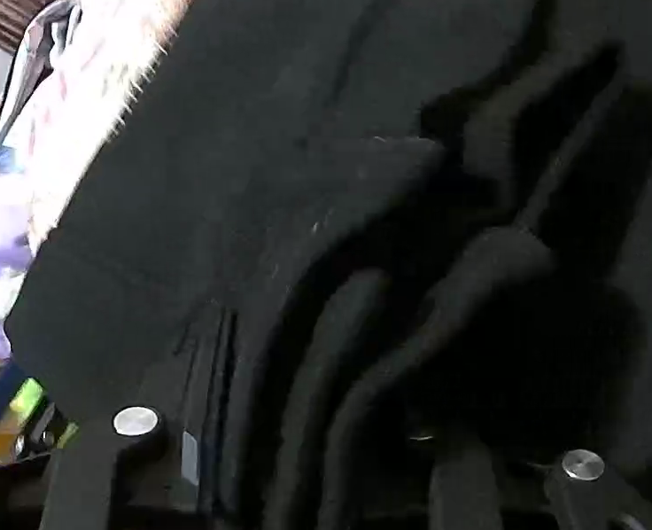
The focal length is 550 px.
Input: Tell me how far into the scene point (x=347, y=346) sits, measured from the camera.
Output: 9 centimetres.
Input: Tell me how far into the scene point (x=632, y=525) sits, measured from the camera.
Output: 6 centimetres.
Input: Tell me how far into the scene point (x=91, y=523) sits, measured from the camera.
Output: 6 centimetres.
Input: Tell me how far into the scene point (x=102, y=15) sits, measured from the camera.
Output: 81 centimetres.
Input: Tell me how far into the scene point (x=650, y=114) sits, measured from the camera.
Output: 12 centimetres.
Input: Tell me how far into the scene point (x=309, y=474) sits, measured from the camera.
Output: 8 centimetres.
